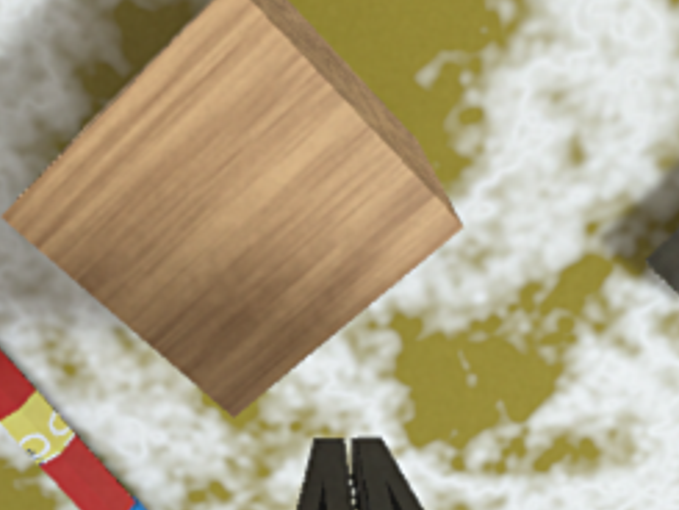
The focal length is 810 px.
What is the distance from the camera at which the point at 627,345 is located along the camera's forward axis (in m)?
0.162

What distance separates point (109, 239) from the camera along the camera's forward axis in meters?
0.103

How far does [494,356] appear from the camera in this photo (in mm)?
162

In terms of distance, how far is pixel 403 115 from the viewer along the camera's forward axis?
14.1 centimetres

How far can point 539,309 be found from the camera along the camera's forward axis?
158 millimetres

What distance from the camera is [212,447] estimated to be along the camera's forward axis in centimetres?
16.7

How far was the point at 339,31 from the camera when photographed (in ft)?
0.442

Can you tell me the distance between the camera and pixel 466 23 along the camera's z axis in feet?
0.444
